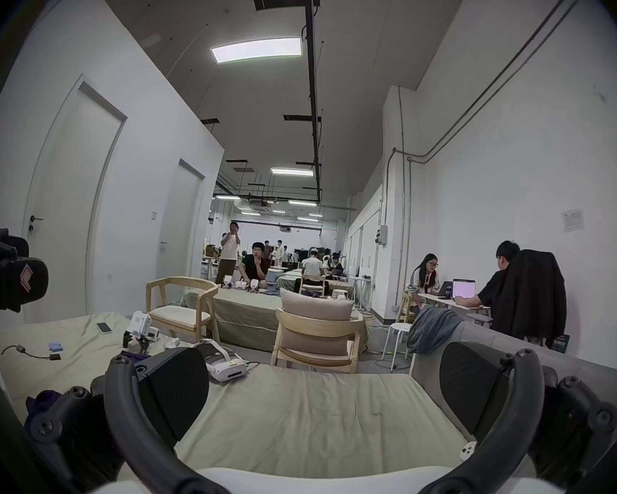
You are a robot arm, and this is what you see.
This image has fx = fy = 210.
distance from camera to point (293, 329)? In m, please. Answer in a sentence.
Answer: Point (293, 329) is at a depth of 1.12 m.
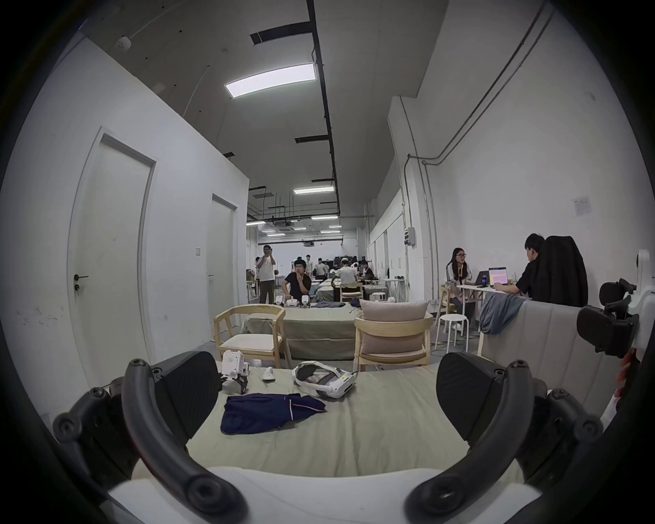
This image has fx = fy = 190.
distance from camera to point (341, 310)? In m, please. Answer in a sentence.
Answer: Point (341, 310) is at a depth of 2.54 m.
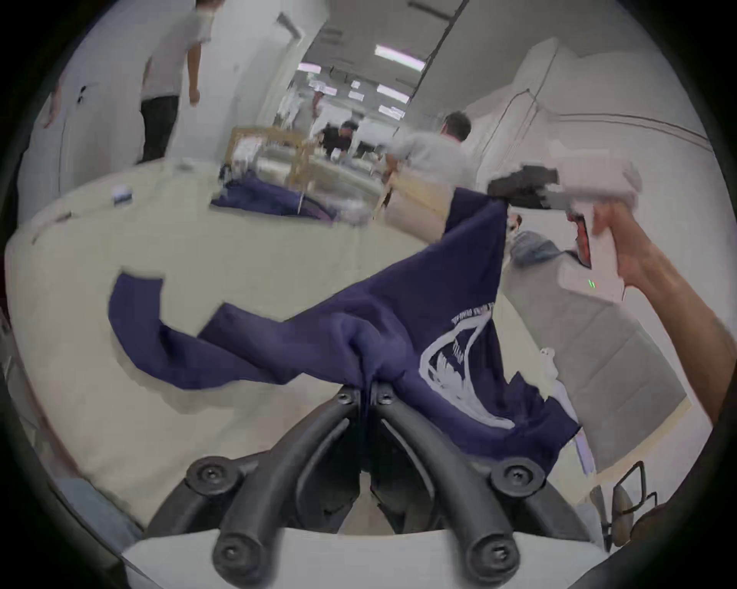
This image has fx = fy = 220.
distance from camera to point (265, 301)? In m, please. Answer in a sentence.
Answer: Point (265, 301) is at a depth of 0.33 m.
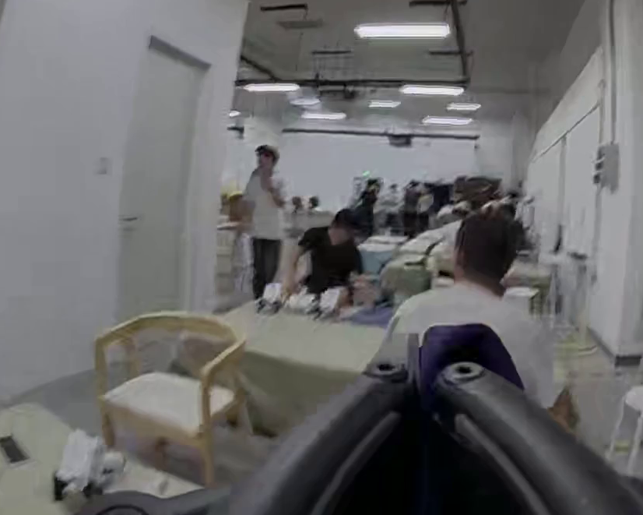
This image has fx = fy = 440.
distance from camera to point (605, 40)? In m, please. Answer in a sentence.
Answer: Point (605, 40) is at a depth of 3.21 m.
